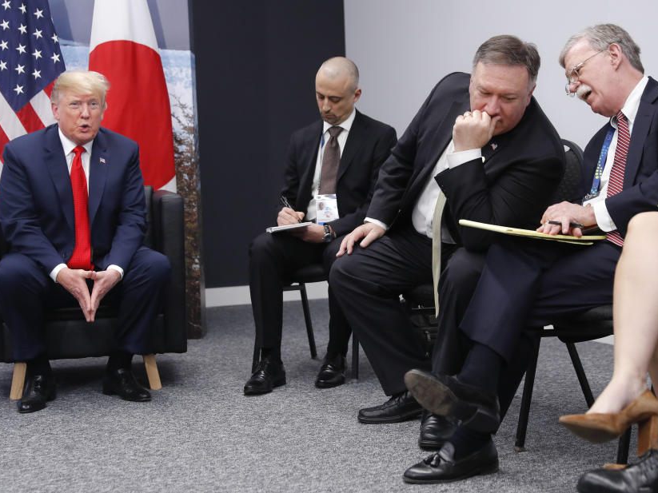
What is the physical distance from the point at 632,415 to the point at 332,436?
101 cm

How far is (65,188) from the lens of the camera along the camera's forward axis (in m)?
2.98

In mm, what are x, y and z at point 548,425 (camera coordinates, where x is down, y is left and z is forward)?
(554, -680, 2401)

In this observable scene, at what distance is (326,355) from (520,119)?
1.34 metres

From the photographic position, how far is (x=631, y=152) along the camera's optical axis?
211 centimetres

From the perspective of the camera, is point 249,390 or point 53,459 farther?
point 249,390

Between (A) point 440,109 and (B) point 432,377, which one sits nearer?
(B) point 432,377

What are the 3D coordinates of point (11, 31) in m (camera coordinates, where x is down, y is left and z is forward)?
(-1.08, 1.59, 3.89)

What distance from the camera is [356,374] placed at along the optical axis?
3.11 metres

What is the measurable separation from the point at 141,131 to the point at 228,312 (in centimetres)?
145

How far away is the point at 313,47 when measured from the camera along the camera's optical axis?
213 inches

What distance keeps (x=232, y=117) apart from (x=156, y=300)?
2502 mm

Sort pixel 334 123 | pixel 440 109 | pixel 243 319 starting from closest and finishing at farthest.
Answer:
1. pixel 440 109
2. pixel 334 123
3. pixel 243 319

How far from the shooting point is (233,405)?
2.76m

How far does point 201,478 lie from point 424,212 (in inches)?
46.0

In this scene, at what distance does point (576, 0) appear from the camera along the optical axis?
11.6 ft

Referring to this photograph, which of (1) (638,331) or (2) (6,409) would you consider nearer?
(1) (638,331)

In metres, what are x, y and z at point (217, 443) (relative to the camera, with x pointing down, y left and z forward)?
(0.59, 0.33, 2.31)

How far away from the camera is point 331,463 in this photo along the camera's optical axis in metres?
2.09

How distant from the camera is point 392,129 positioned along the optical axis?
3.33 metres

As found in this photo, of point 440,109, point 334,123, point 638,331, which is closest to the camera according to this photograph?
point 638,331

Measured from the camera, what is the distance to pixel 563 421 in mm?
1523

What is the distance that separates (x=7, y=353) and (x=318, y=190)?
4.58ft
